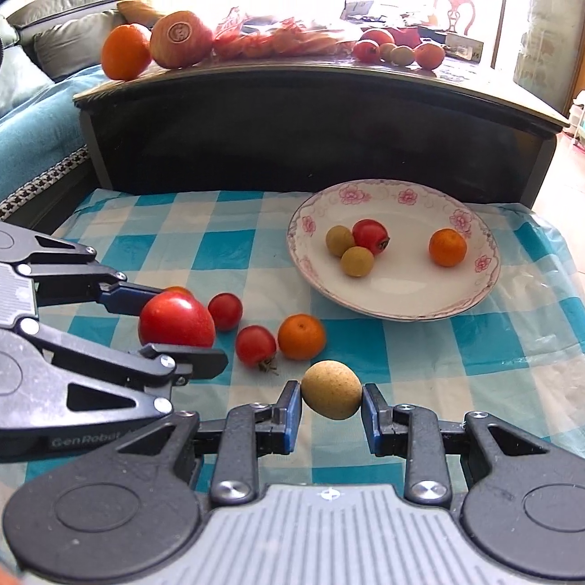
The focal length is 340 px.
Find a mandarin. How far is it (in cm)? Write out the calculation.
Pixel: (447, 246)
Opposite edges: (447, 228), (447, 267)
Apparent size = 267 − 228 = 39 px
Physical size ≈ 3.3 cm
Depth = focal length × physical size ÷ apparent size = 340 × 3.3 ÷ 39 = 28.8 cm
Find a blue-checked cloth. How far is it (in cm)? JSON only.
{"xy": [523, 356], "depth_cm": 23.1}
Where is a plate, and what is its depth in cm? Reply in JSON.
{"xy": [405, 287], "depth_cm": 27.2}
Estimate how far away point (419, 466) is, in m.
0.066
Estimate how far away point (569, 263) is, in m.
0.290
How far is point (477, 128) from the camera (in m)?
0.287
